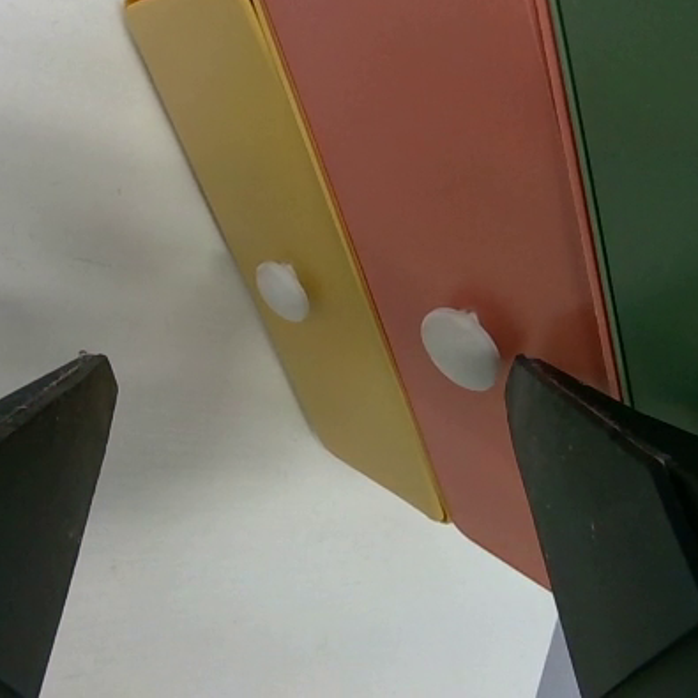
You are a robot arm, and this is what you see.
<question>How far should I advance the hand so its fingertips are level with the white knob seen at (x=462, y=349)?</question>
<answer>0.6 centimeters.</answer>
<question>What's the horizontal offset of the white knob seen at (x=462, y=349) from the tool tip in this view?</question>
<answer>3.4 centimeters right.</answer>
